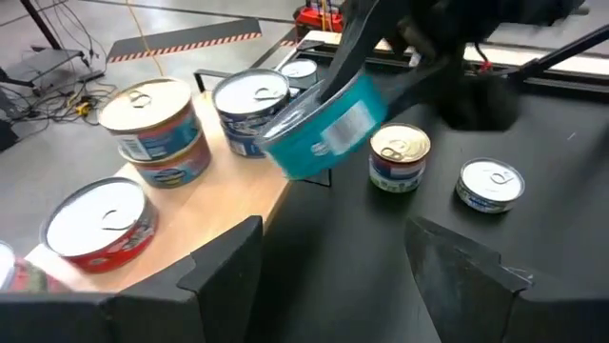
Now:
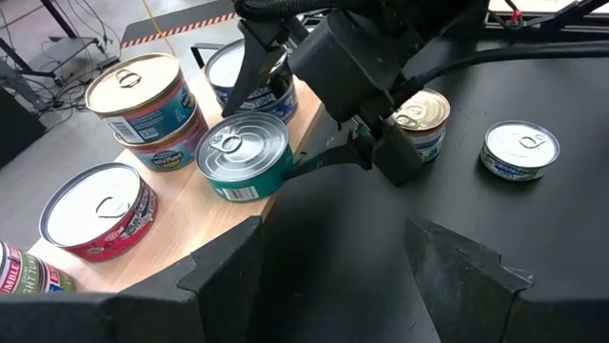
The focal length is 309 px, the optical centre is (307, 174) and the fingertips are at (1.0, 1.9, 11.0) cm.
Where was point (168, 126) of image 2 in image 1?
[175, 146]
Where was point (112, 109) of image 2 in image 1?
[126, 127]
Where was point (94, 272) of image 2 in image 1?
[93, 283]
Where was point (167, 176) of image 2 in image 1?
[168, 193]
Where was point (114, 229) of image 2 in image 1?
[119, 240]
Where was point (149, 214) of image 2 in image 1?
[151, 229]
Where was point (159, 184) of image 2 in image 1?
[160, 200]
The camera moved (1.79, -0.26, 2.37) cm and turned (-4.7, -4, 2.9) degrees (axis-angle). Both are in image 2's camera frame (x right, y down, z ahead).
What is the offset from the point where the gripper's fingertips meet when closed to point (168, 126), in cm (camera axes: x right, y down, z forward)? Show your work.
Match in image 1: (175, 146)
Lens distortion: small
Corrected for the turn = (175, 146) rotated by (4.7, 4, -2.9) degrees = (197, 127)
Shift in x = 197 - 168 = 29 px
Pixels from centre = 197 - 307 = -110 px
Depth = (focal length * move right - pixels from centre * move ahead) / shift = (309 * 1.79 - (-110) * 2.37) / 29 = (553.11 - (-260.7)) / 29 = 813.81 / 29 = 28.1 cm
Right of the camera = (x - centre x) * depth / focal length = (168 - 307) * 28.1 / 309 = -12.6 cm
Down from the camera = (y - centre y) * depth / focal length = (126 - 174) * 28.1 / 309 = -4.4 cm
From the fingertips = (right, down, depth) - fingertips = (-12.6, -4.4, 28.1) - (1.0, 1.9, 11.0) = (-13.6, -6.3, 17.1) cm
If I closed now, would that point be between the fingertips? no
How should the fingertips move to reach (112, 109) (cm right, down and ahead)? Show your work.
Match in image 1: (126, 127)
Lens distortion: small
Corrected for the turn = (126, 127) rotated by (4.7, 4, -2.9) degrees = (149, 112)
Shift in x = 149 - 112 = 37 px
Pixels from centre = 149 - 307 = -158 px
Depth = (focal length * move right - pixels from centre * move ahead) / shift = (309 * 1.79 - (-158) * 2.37) / 37 = (553.11 - (-374.46)) / 37 = 927.57 / 37 = 25.1 cm
Right of the camera ≈ -16.0 cm
Down from the camera ≈ -5.3 cm
From the fingertips = (right, down, depth) - fingertips = (-16.0, -5.3, 25.1) - (1.0, 1.9, 11.0) = (-17.0, -7.2, 14.1) cm
If I closed now, would that point be between the fingertips? no
